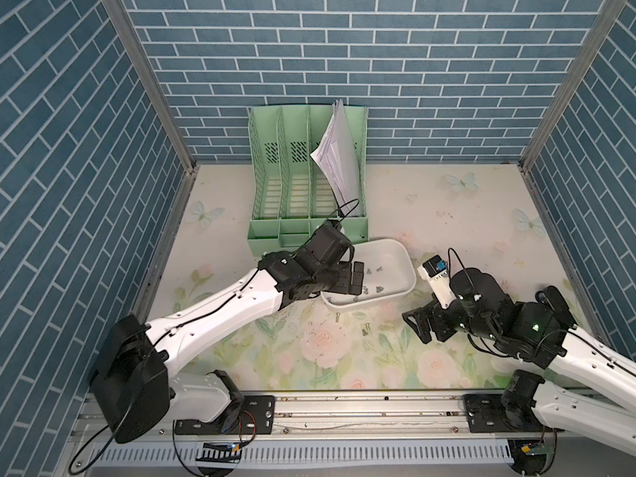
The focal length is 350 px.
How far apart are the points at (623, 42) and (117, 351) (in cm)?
116.1
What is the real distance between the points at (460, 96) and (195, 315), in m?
0.931
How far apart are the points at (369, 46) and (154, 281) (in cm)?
86.8
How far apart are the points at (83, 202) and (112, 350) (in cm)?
46.7
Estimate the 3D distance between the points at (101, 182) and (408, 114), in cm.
84.6
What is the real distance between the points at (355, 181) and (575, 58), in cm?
69.9
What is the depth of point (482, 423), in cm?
73.7
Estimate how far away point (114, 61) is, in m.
0.874
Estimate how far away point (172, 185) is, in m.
1.166
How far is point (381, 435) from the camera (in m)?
0.733
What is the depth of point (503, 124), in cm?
115.3
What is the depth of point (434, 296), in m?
0.690
